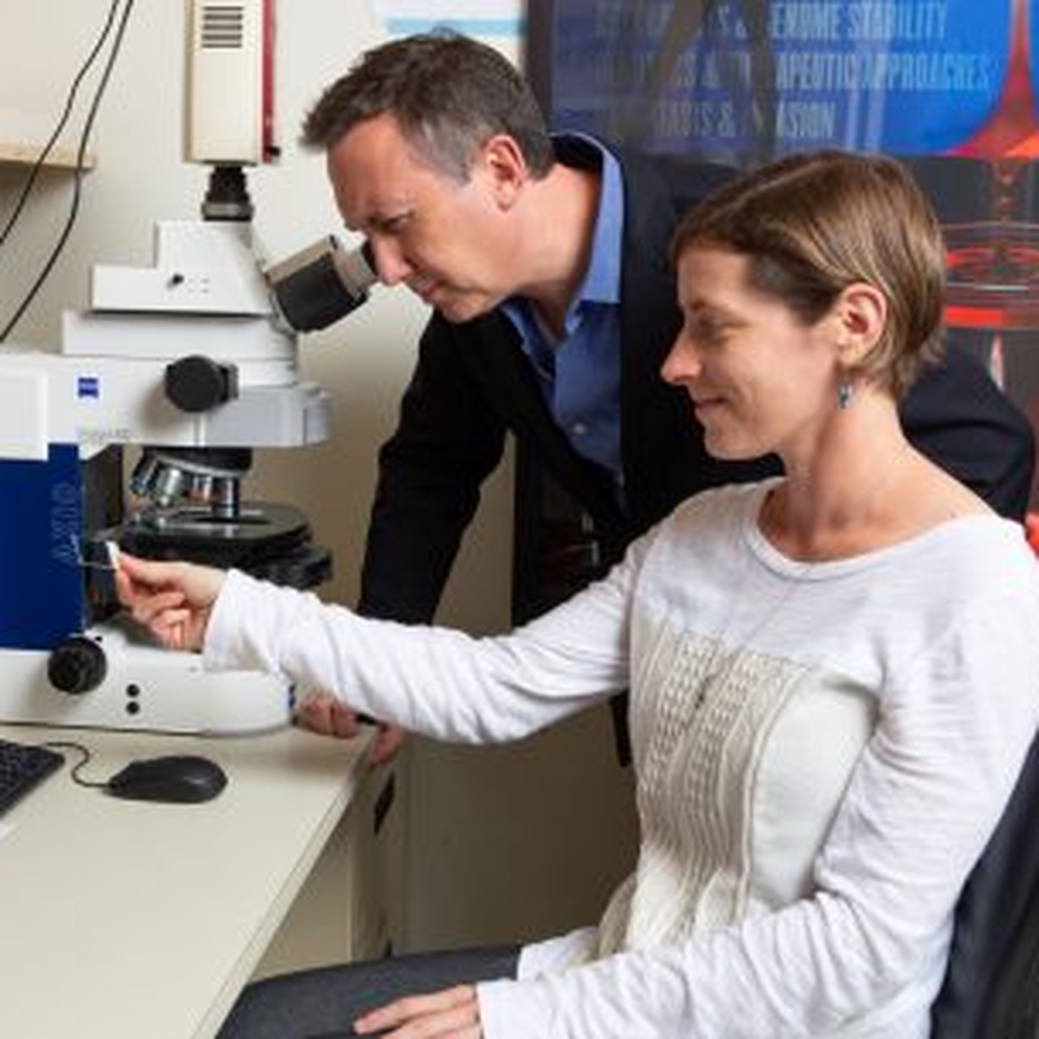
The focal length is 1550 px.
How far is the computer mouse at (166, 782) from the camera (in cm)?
147.1
